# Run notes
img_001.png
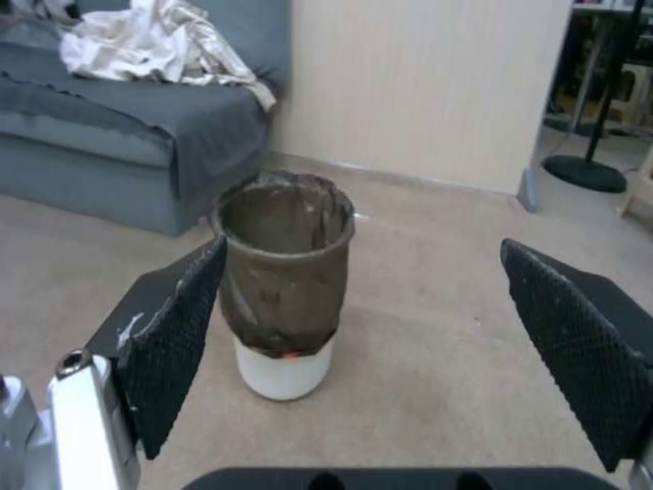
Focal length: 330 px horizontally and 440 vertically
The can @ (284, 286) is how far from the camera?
Looks like 0.51 m.
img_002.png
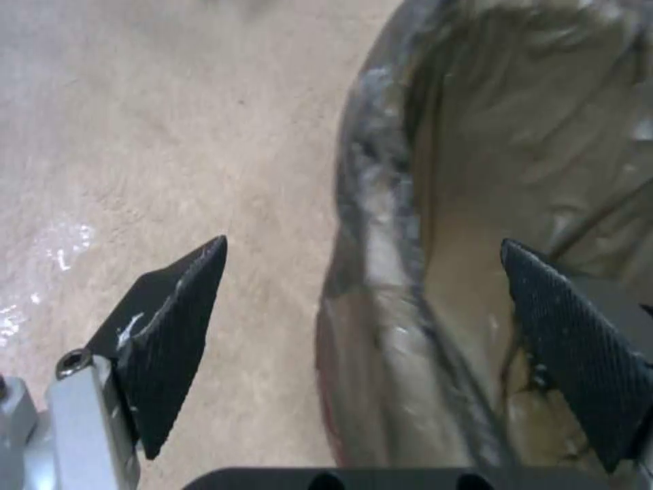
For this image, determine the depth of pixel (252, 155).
0.38 m from the camera.
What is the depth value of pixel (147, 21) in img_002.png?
The depth is 0.43 m.
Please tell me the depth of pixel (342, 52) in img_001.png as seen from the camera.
I'd estimate 1.42 m.
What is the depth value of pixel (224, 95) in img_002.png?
Somewhere near 0.41 m.
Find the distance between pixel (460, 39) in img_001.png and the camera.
It's about 1.33 m away.
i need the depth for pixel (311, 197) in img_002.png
Roughly 0.38 m.
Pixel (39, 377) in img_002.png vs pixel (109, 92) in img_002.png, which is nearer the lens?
Pixel (39, 377) in img_002.png, it seems.
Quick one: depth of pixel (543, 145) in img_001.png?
The camera is 2.17 m from pixel (543, 145) in img_001.png.
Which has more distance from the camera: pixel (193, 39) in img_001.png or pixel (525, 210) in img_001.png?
Pixel (525, 210) in img_001.png is deeper.
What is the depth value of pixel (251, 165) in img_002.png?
Depth: 0.38 m.
